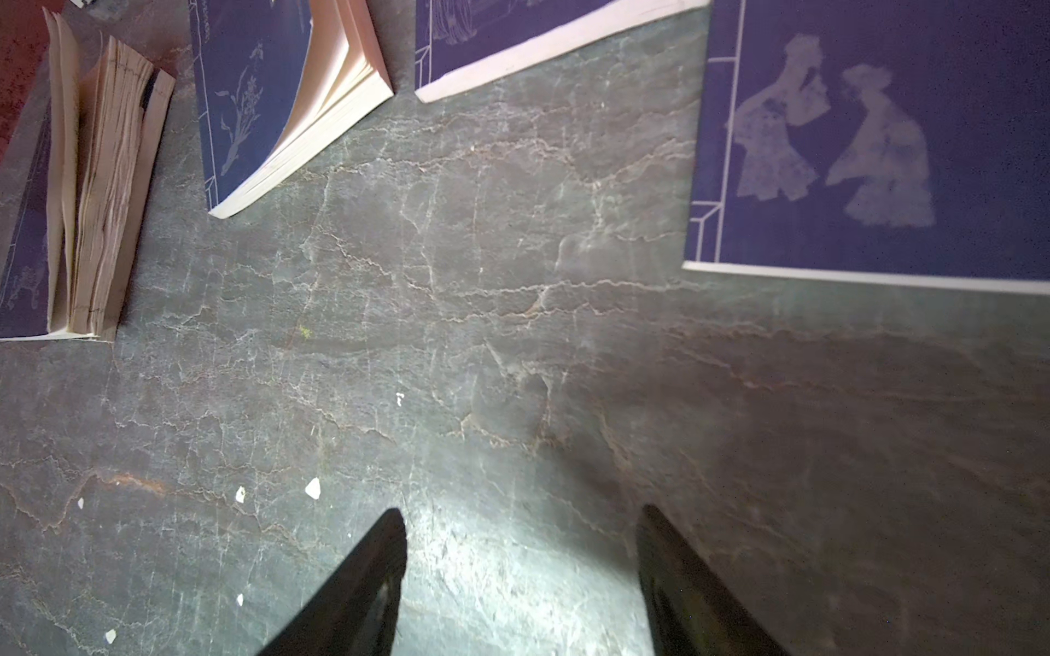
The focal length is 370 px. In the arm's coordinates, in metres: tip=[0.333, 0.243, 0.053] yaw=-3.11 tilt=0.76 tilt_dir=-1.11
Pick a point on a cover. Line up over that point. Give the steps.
Cover: at (249, 37)
Where the gripper would land: (562, 500)
Offset right in the picture ≈ -0.183 m
Offset up in the picture ≈ 0.233 m
Picture right, in the arm's axes = (cos(yaw), sin(yaw)) = (cos(-3.11), sin(-3.11)) = (-1.000, -0.032)
Picture up, in the arm's axes = (-sin(yaw), cos(yaw)) = (0.032, -1.000)
Move = offset right · picture right + offset up · picture up = -0.183 · (-1.000, -0.032) + 0.233 · (0.032, -1.000) = (0.190, -0.227) m
Target = tip + move = (0.333, 0.243) + (0.190, -0.227) = (0.523, 0.016) m
Length of the move = √(0.190² + (-0.227)²) = 0.296 m
Lined up already (within 0.02 m)? 0.296 ≥ 0.02, so no
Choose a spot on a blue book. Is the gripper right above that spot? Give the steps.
Blue book: at (873, 140)
Where the gripper would land: (562, 500)
Offset right in the picture ≈ 0.099 m
Offset up in the picture ≈ 0.104 m
Picture right, in the arm's axes = (cos(yaw), sin(yaw)) = (cos(-3.11), sin(-3.11)) = (-1.000, -0.032)
Picture up, in the arm's axes = (-sin(yaw), cos(yaw)) = (0.032, -1.000)
Move = offset right · picture right + offset up · picture up = 0.099 · (-1.000, -0.032) + 0.104 · (0.032, -1.000) = (-0.096, -0.107) m
Target = tip + move = (0.333, 0.243) + (-0.096, -0.107) = (0.237, 0.136) m
Length of the move = √((-0.096)² + (-0.107)²) = 0.144 m
Lined up (within 0.02 m)? 0.144 ≥ 0.02, so no
